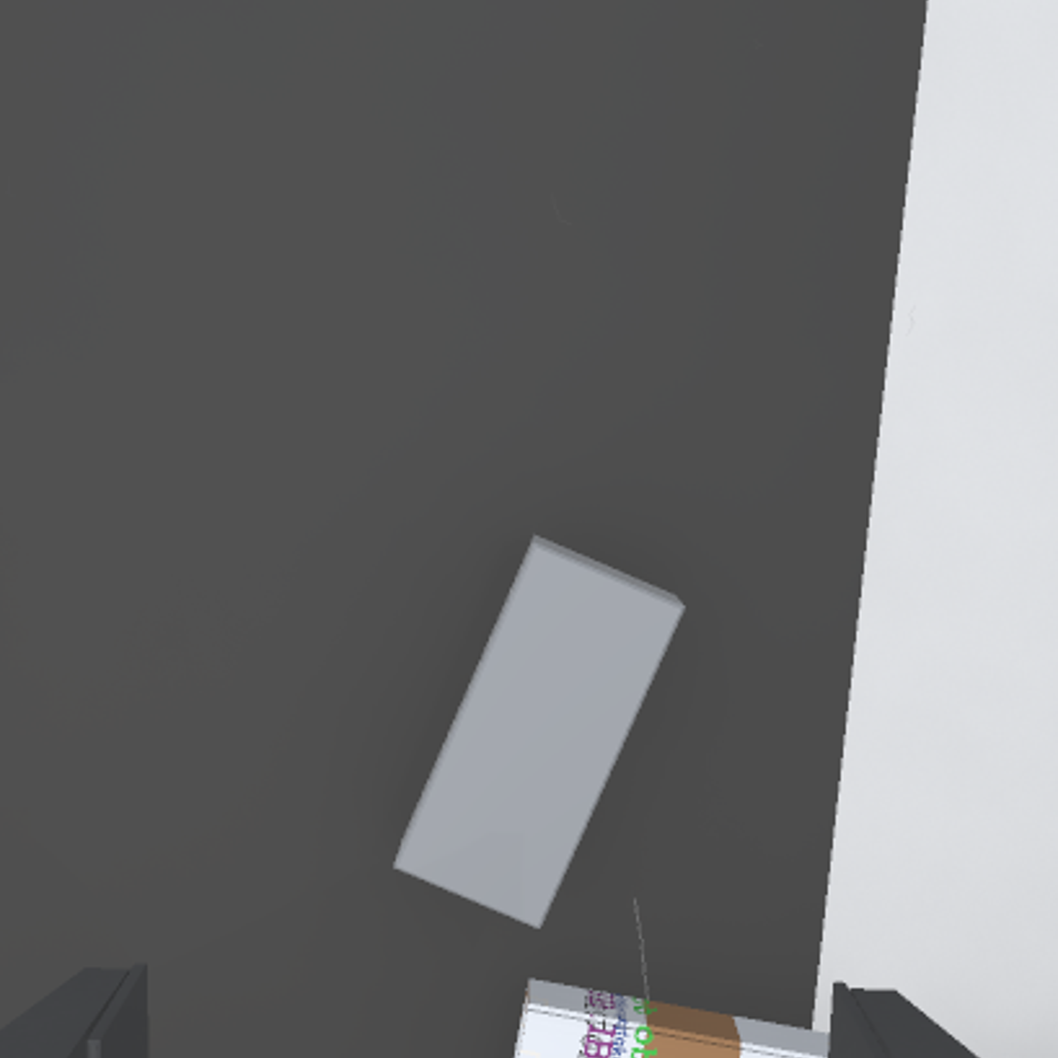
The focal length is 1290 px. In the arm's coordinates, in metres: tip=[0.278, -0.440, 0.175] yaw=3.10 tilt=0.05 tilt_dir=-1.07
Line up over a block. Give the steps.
Block: at (539, 730)
Where the gripper would land: (508, 759)
Error right in the picture ≈ 0.006 m
Error up in the picture ≈ 0.005 m
Picture right, in the arm's axes = (cos(yaw), sin(yaw)) = (cos(3.10), sin(3.10)) = (-0.999, 0.042)
Picture up, in the arm's axes = (-sin(yaw), cos(yaw)) = (-0.042, -0.999)
Move = error right × picture right + error up × picture up = 0.006 × (-0.999, 0.042) + 0.005 × (-0.042, -0.999) = (-0.006, -0.005) m
Target = tip + move = (0.278, -0.440) + (-0.006, -0.005) = (0.272, -0.445) m
Distance to move = √((-0.006)² + (-0.005)²) = 0.008 m
Lined up already (within 0.02 m)? 0.008 < 0.02, so yes
